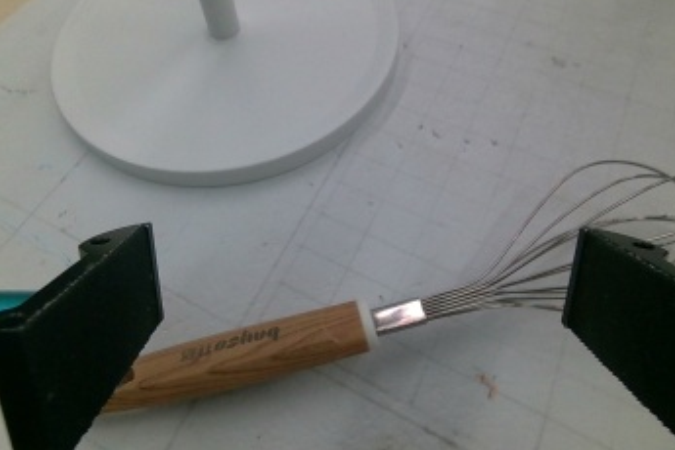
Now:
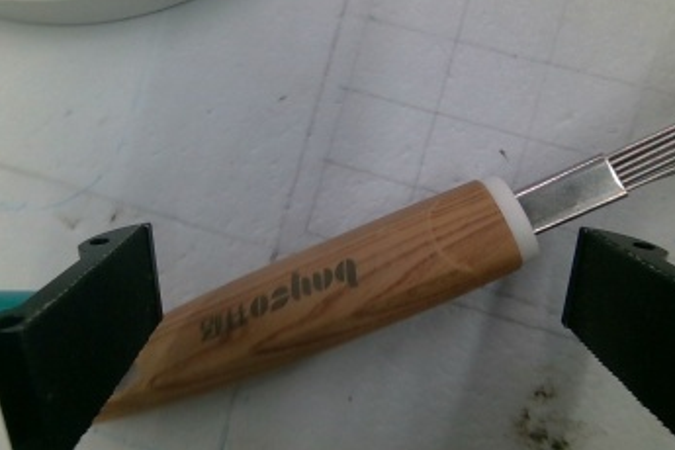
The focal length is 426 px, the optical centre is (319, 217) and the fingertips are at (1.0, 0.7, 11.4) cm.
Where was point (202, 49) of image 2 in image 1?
[228, 210]
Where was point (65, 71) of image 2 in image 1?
[148, 205]
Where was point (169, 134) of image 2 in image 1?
[195, 249]
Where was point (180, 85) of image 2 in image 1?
[210, 225]
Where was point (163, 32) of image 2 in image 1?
[209, 197]
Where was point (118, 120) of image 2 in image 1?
[169, 236]
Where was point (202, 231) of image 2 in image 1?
[197, 309]
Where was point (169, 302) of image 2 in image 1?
[163, 346]
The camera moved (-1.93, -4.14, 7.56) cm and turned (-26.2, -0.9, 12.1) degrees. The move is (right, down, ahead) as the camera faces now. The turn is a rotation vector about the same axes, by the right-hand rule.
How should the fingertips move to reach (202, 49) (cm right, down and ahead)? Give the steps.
Match in image 1: (228, 210)
Lens distortion: small
Without the rotation = (228, 210) rotated by (26.2, 0.9, -12.1) degrees = (204, 23)
Parallax in y = 23 − 49 = -26 px
Pixels from centre = 23 − 217 = -194 px
Depth = (focal length × move down − pixels from centre × move ahead) / parallax = (426 × (-4.14) − (-194) × 7.56) / (-26) = (-1763.64 − (-1466.64)) / (-26) = -297 / (-26) = 11.4 cm
Right of the camera = (x − centre x) × depth / focal length = (202 − 319) × 11.4 / 426 = -3.1 cm
Down from the camera = (y − centre y) × depth / focal length = (49 − 217) × 11.4 / 426 = -4.5 cm
From the fingertips = (right, down, depth) − fingertips = (-3.1, -4.5, 11.4) − (1.0, 0.7, 11.4) = (-4.1, -5.2, 0.0) cm
Is that point where the fingertips would close? no
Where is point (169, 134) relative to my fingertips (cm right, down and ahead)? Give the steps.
Match in image 1: (195, 249)
Lens distortion: small
Without the rotation = (195, 249) rotated by (26.2, 0.9, -12.1) degrees = (184, 75)
Parallax in y = 75 − 134 = -59 px
Pixels from centre = 75 − 217 = -142 px
Depth = (focal length × move down − pixels from centre × move ahead) / parallax = (426 × (-4.14) − (-142) × 7.56) / (-59) = (-1763.64 − (-1073.52)) / (-59) = -690.12 / (-59) = 11.7 cm
Right of the camera = (x − centre x) × depth / focal length = (169 − 319) × 11.7 / 426 = -4.1 cm
Down from the camera = (y − centre y) × depth / focal length = (134 − 217) × 11.7 / 426 = -2.3 cm
From the fingertips = (right, down, depth) − fingertips = (-4.1, -2.3, 11.7) − (1.0, 0.7, 11.4) = (-5.1, -3.0, 0.3) cm
Is that point where the fingertips would close? no
